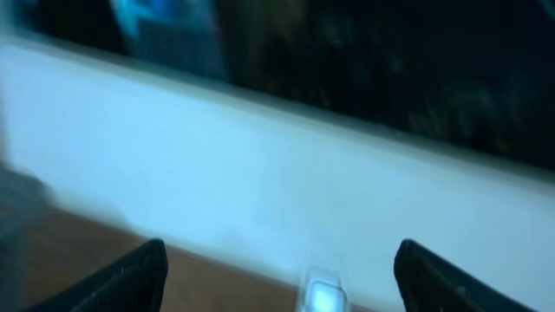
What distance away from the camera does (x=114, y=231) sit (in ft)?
2.121

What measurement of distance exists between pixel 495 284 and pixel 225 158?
0.614 metres

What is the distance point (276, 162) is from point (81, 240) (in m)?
0.459

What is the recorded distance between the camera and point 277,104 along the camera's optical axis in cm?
52.4

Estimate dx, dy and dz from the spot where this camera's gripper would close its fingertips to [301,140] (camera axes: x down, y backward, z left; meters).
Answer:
(-0.063, -0.430, -0.042)

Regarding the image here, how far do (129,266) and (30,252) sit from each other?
2.220 feet

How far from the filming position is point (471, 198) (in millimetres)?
515

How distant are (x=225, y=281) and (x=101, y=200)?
1.152 ft

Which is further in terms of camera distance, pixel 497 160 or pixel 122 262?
pixel 497 160

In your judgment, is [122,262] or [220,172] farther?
[220,172]

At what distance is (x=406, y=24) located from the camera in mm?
453

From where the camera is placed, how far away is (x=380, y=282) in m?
0.621

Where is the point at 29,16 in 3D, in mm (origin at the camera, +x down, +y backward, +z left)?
(-281, -562, 502)

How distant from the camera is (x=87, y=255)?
576 mm

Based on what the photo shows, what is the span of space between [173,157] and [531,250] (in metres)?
0.726

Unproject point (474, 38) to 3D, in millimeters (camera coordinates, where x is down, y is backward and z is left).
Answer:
(-188, -443, -311)

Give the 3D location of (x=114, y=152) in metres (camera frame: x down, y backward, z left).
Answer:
(-0.008, -0.604, 0.355)

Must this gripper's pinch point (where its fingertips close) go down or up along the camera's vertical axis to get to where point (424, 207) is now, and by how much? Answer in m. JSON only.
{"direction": "down", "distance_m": 0.064}

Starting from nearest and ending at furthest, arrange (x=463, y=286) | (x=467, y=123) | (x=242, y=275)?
(x=463, y=286) → (x=467, y=123) → (x=242, y=275)

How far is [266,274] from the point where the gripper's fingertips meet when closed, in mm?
593

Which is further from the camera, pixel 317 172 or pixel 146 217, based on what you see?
pixel 146 217

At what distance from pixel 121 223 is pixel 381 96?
64.7cm

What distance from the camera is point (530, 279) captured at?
559mm

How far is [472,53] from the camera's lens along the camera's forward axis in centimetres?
45.1

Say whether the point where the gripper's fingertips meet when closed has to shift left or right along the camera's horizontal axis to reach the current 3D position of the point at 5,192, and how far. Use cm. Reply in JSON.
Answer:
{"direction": "left", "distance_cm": 32.1}

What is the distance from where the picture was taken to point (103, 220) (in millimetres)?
668

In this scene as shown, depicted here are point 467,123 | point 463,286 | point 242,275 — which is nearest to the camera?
point 463,286
